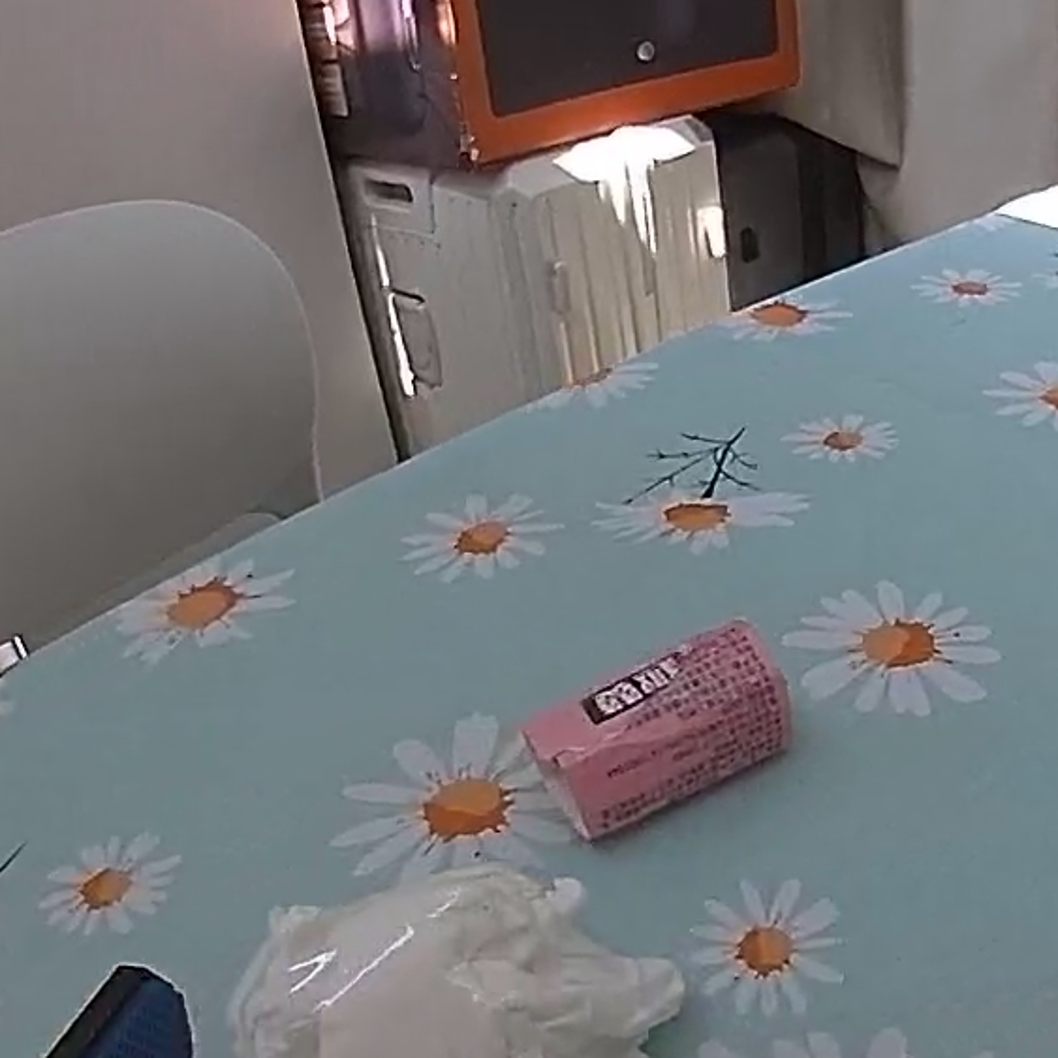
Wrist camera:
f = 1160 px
Q: To avoid crossing, the arm entering from the image's right edge should take which object, the small pink packet at (700, 715) or the white tissue at (448, 1038)?
A: the small pink packet
Q: Starting at the white tissue at (448, 1038) and applying the offset to the small pink packet at (700, 715) twice, on which side of the small pink packet at (700, 715) do you land, right or left?
A: right
